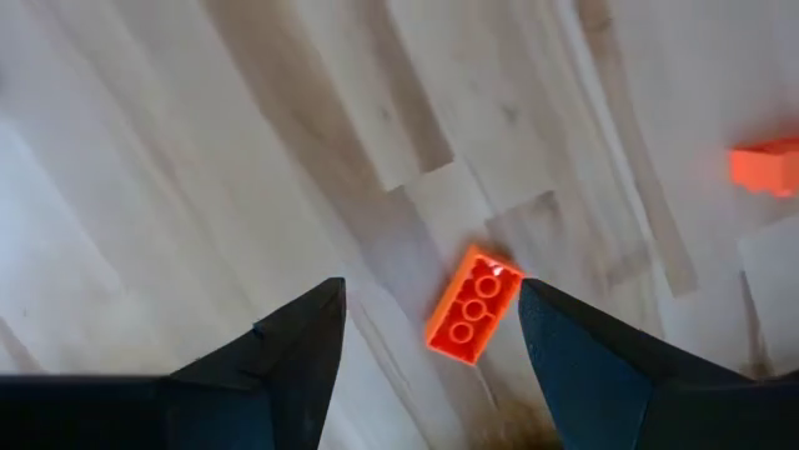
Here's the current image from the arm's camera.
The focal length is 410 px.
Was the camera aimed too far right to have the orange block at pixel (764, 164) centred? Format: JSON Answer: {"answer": "no"}
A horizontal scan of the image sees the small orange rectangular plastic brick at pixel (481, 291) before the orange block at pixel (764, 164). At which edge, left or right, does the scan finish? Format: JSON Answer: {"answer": "right"}
